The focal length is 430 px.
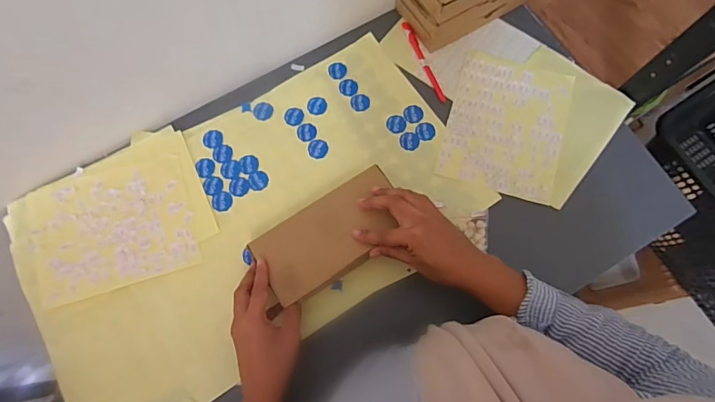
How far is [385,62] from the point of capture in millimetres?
634

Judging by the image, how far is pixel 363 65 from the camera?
0.633m

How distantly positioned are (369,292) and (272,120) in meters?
0.276

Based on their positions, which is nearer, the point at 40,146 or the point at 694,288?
the point at 694,288

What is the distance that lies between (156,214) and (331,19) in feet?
1.211

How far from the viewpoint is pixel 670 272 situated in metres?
0.895

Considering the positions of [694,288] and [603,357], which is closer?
[603,357]

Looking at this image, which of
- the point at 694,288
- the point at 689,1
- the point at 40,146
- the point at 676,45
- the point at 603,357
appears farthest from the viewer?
the point at 40,146

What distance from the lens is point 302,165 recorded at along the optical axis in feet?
1.928

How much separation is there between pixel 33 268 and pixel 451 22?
63.9 cm

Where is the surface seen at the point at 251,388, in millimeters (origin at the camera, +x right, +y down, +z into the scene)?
(-109, 193, 438)

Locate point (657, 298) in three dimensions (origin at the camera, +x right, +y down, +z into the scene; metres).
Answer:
(0.665, 0.216, 0.943)

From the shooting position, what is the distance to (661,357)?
394mm

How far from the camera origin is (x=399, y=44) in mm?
637

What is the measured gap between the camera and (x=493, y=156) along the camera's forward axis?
591mm

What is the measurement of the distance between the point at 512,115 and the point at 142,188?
521 millimetres

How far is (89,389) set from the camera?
0.505m

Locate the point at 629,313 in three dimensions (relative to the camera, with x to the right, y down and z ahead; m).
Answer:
(0.653, 0.270, 1.022)

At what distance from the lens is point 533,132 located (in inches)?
23.71

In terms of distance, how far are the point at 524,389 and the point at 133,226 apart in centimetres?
50.1

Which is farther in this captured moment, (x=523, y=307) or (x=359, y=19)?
(x=359, y=19)

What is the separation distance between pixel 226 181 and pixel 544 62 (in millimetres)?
487

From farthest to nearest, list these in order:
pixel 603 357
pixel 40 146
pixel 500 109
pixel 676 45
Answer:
pixel 40 146
pixel 500 109
pixel 676 45
pixel 603 357
